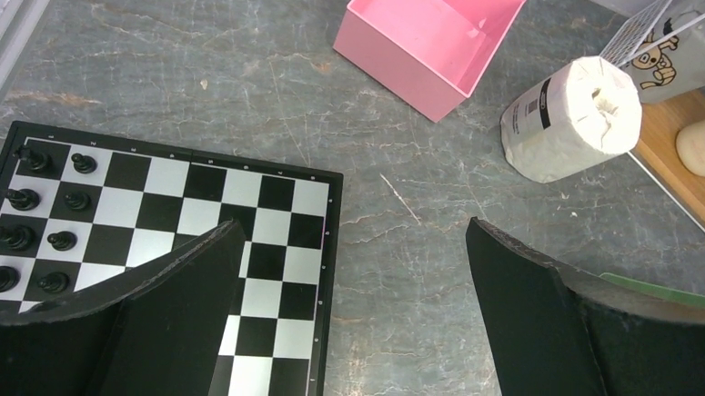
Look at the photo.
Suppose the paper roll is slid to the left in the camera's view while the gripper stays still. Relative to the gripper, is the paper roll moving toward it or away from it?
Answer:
toward it
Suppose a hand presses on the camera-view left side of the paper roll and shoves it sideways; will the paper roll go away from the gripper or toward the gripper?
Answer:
away from the gripper
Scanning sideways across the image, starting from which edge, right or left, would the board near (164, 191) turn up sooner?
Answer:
left
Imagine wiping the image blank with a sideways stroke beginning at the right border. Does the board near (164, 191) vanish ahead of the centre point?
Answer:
no
